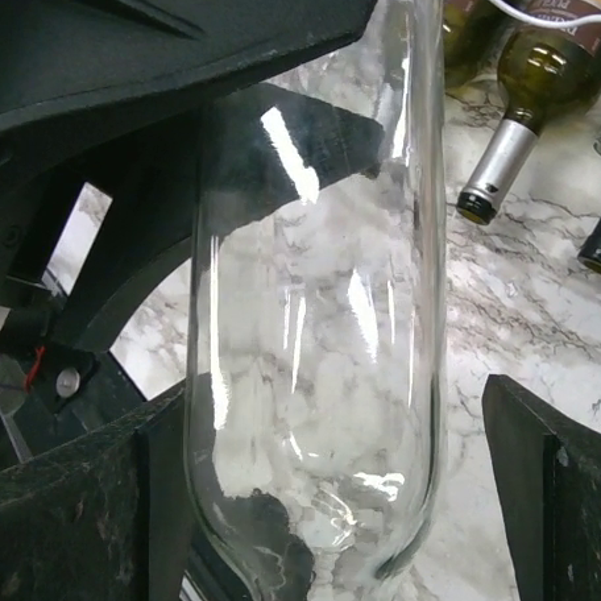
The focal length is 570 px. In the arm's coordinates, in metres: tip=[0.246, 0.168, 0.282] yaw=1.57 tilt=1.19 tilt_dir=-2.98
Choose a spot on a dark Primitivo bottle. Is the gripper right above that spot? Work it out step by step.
Dark Primitivo bottle: at (468, 52)
Spot straight below the gripper: (352, 385)
Gap right in the image ≈ -0.001 m
Gap up in the image ≈ 0.274 m
Image right, in the arm's axes = (cos(yaw), sin(yaw)) = (cos(1.57), sin(1.57)) = (0.001, 1.000)
Image up, in the arm's axes = (-sin(yaw), cos(yaw)) = (-1.000, 0.001)
Move = gap right · image right + gap up · image up = -0.001 · (0.001, 1.000) + 0.274 · (-1.000, 0.001) = (-0.274, -0.001) m
Target = tip + move = (0.246, 0.168) + (-0.274, -0.001) = (-0.028, 0.167) m
Distance to move = √((-0.274)² + (-0.001)²) = 0.274 m
Lined up (within 0.02 m)? 0.274 ≥ 0.02, so no
